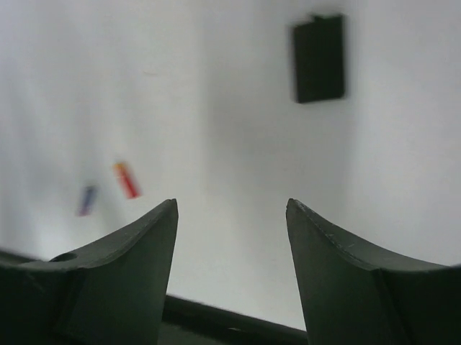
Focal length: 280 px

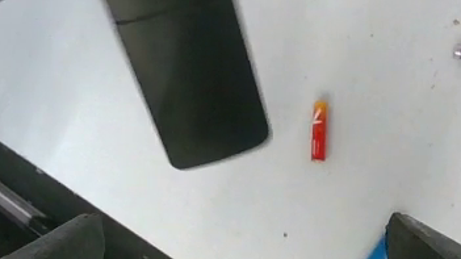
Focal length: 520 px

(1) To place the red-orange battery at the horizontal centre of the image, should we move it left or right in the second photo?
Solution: Left.
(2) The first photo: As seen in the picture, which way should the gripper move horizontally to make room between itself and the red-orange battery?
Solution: Right.
